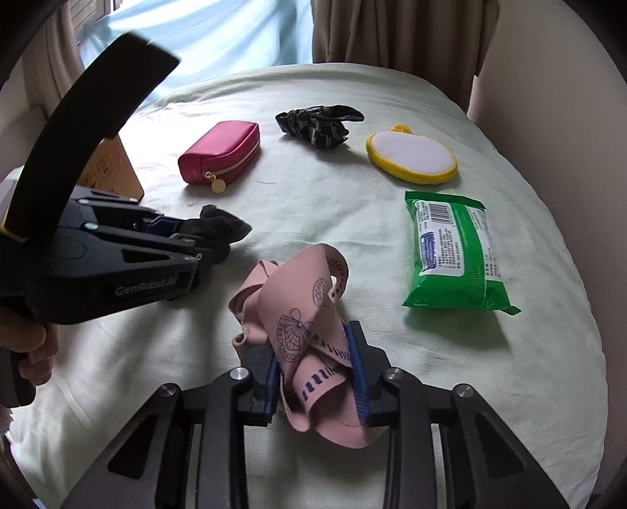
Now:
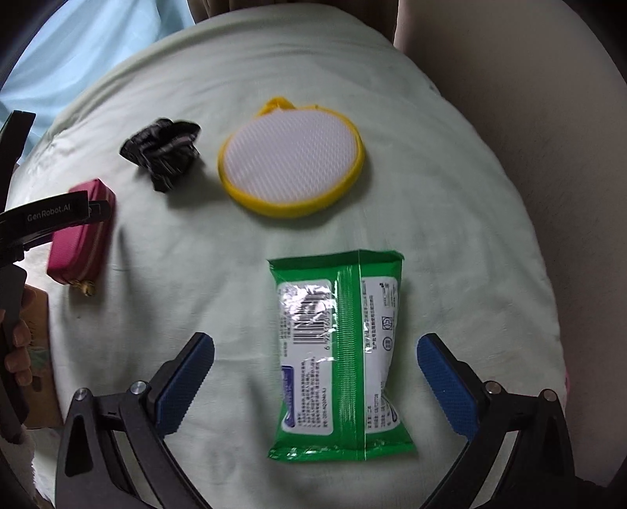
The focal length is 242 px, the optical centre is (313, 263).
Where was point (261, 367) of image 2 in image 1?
[394, 250]
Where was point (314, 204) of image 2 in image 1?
[431, 178]
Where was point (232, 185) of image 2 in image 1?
[379, 155]
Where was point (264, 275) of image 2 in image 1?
[397, 206]
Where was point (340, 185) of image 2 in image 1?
[446, 173]
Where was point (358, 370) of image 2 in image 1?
[474, 240]
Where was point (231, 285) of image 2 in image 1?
[373, 204]
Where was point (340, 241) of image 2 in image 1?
hidden
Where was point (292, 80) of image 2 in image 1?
[404, 122]
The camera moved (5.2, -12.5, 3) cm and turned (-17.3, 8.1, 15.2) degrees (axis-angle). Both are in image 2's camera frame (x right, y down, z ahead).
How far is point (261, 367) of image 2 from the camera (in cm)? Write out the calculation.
Same point in image 1: (394, 250)
Lens distortion: too large to triangulate
Depth by eye ≈ 12.5 cm
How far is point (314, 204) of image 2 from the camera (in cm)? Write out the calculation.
Same point in image 1: (431, 178)
Lens distortion: too large to triangulate
Depth by eye ≈ 14.4 cm
